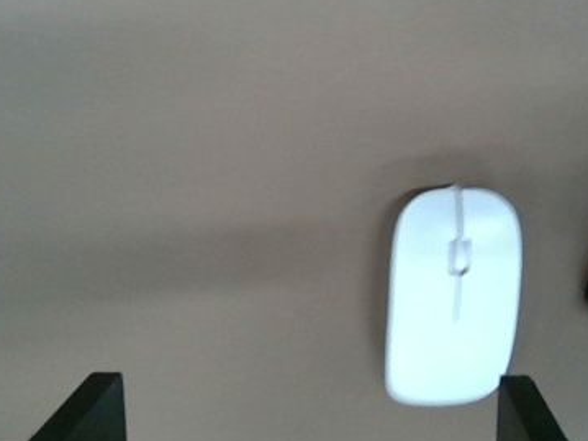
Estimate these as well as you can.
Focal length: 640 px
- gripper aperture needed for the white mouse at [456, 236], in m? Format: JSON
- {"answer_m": 0.057}
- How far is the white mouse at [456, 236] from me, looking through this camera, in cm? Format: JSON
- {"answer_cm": 27.2}
